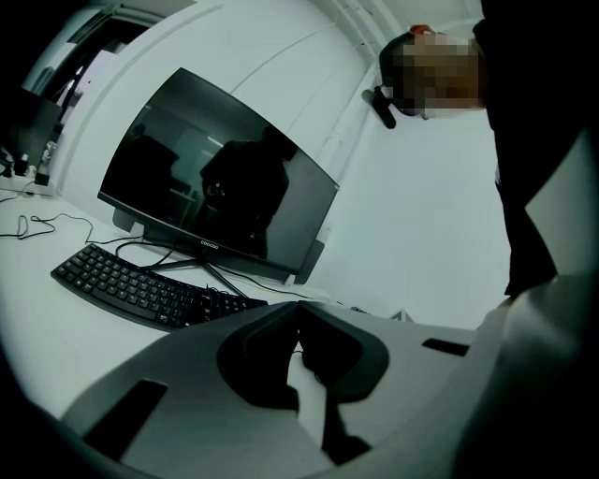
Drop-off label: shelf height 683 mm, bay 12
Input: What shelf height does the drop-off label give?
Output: The label gives a shelf height of 683 mm.
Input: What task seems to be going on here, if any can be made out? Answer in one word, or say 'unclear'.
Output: Unclear
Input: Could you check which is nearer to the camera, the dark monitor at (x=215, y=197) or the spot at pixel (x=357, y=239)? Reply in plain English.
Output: Comparing the dark monitor at (x=215, y=197) with the spot at pixel (x=357, y=239), the nearer to the camera is the dark monitor at (x=215, y=197).
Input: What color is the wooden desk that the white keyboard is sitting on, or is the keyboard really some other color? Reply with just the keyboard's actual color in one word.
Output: Black
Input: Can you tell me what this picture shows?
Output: A fisheye view over a gripper shows a white desk with a switched-off monitor and a black keyboard, with a person in dark clothes standing at the right.
